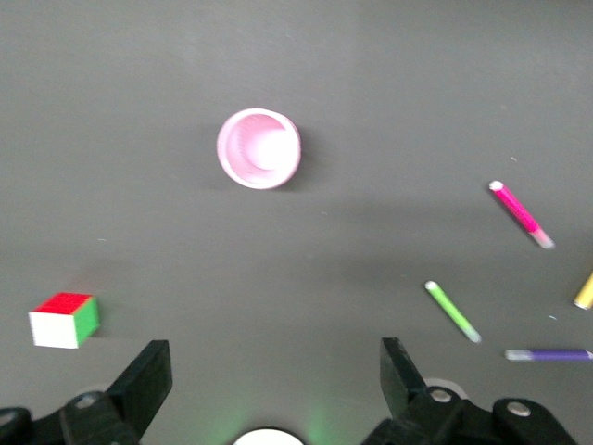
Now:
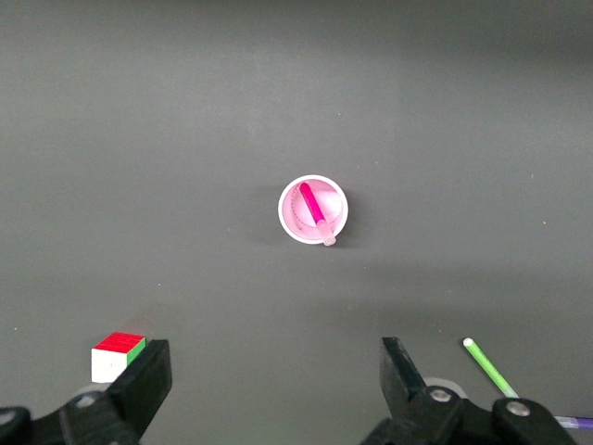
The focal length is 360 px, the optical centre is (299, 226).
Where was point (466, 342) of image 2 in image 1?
[429, 285]
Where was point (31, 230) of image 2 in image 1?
out of view
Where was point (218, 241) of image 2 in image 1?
[161, 189]
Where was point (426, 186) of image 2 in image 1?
[389, 121]
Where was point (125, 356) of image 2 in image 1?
[72, 317]
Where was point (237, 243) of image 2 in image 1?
[183, 190]
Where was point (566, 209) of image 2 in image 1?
[536, 143]
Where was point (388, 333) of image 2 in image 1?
[350, 280]
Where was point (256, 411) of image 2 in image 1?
[217, 363]
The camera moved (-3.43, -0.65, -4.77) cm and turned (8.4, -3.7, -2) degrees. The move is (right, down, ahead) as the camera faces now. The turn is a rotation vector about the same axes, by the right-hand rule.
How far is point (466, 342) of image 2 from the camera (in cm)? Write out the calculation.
Match in image 1: (429, 285)
Lens distortion: small
With the camera's turn undone = (429, 285) rotated by (-8.4, 3.7, 2) degrees = (458, 349)
Disparity in x = 458 - 466 = -8 px, too small to triangulate
Depth ≈ 56.0 cm
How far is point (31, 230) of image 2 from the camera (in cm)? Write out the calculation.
Match in image 1: out of view, so can't triangulate
Depth ≈ 61.7 cm
